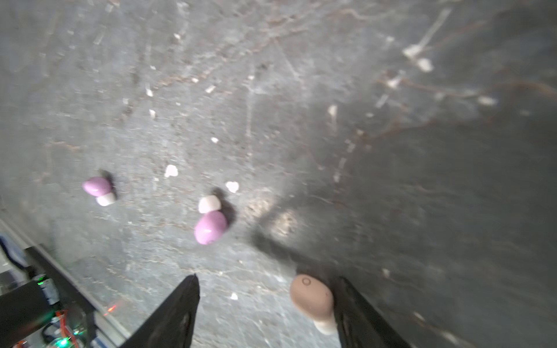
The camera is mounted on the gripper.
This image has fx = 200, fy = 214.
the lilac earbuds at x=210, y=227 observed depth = 4 in
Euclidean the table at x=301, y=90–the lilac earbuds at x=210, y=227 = 3 in
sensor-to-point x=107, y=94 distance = 6 in
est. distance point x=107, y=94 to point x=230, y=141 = 5 in
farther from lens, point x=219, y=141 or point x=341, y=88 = point x=219, y=141
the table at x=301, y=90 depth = 3 in
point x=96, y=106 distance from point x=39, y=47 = 4 in
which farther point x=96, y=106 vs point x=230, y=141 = point x=96, y=106
